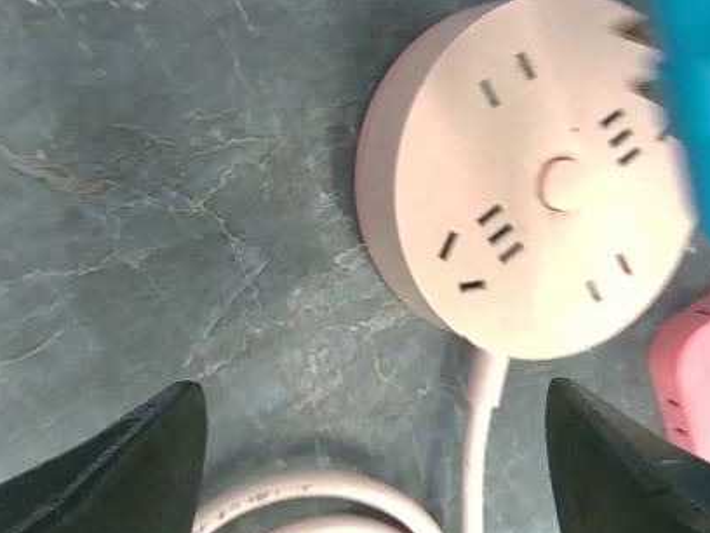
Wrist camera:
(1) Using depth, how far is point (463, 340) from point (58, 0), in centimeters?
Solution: 14.6 centimeters
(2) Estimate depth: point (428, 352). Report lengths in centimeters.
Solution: 23.5 centimeters
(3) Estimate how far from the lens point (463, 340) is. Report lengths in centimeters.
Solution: 23.8 centimeters
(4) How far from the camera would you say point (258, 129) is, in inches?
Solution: 8.1 inches
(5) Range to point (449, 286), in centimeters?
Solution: 20.0 centimeters
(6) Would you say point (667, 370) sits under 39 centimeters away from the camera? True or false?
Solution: true
